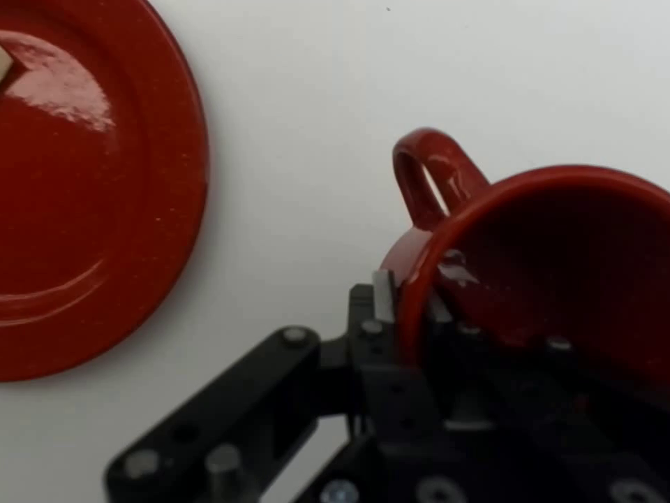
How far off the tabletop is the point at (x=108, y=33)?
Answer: Its height is 0.017 m.
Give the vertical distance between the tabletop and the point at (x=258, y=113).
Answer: Its height is 0.000 m.
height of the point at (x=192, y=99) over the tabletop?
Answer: It's 0.021 m up.
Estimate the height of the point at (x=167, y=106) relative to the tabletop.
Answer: It's 0.017 m up.
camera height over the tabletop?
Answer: It's 0.312 m up.
